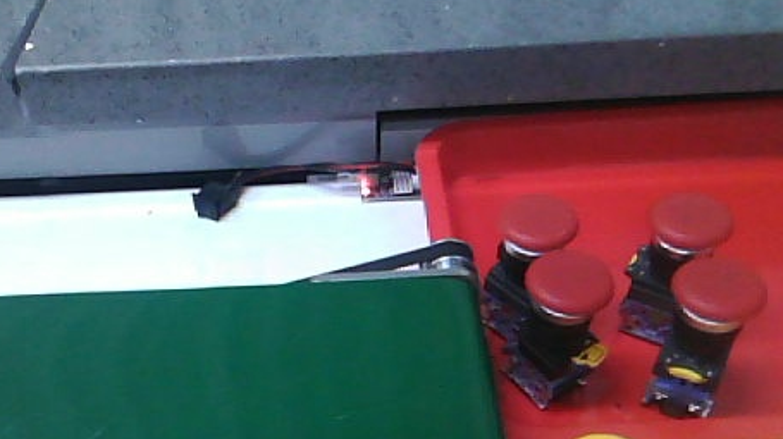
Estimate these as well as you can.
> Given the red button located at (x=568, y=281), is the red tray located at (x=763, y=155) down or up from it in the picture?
up
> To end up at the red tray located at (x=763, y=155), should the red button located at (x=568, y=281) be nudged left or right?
right
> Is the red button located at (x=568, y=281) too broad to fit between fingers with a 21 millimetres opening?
Yep
